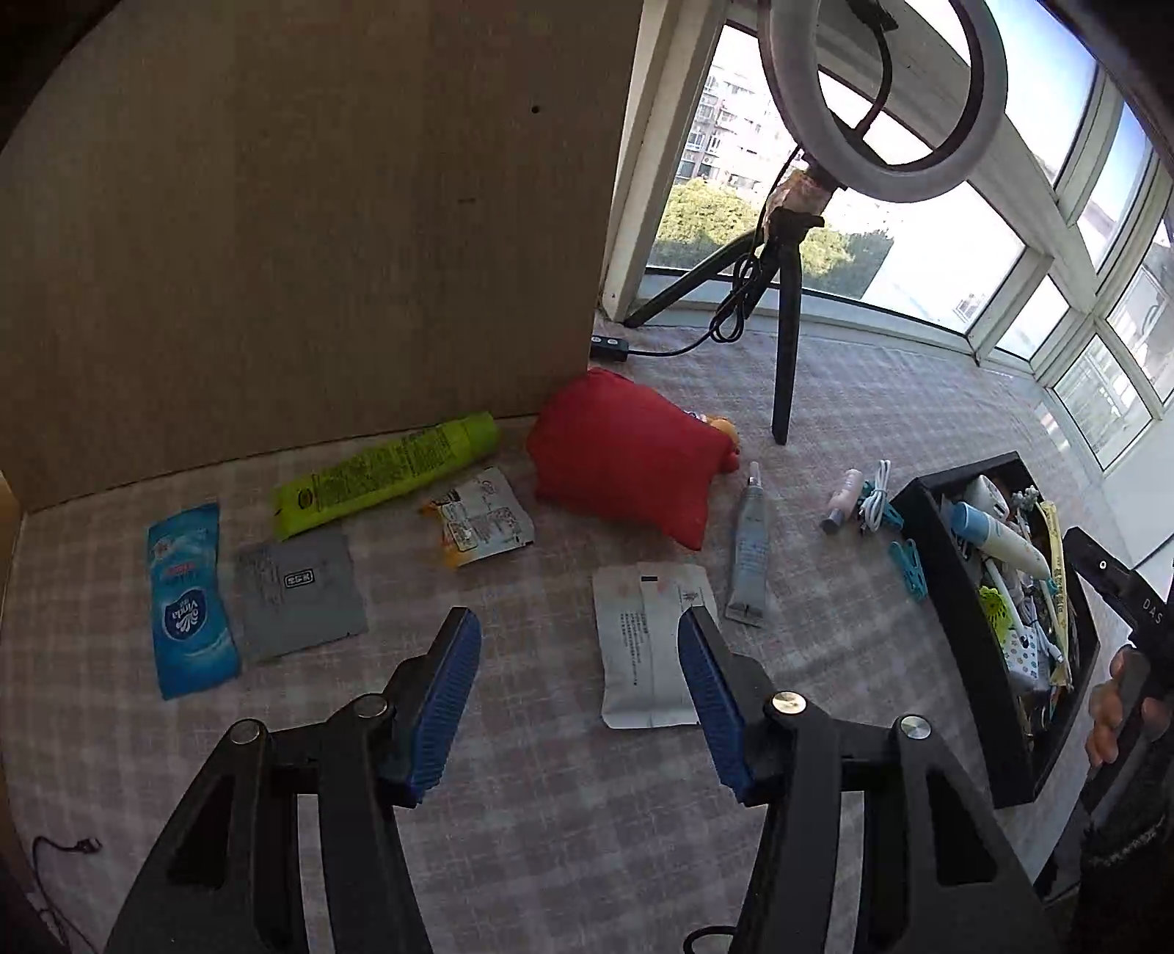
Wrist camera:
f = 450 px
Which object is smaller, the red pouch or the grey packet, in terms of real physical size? The grey packet.
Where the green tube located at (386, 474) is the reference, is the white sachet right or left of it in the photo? Right.
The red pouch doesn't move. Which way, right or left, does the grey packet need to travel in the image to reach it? Right.
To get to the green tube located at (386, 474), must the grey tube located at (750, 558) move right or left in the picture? Left.
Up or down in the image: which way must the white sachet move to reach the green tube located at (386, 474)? Up.
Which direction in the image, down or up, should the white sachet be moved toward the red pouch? Up.
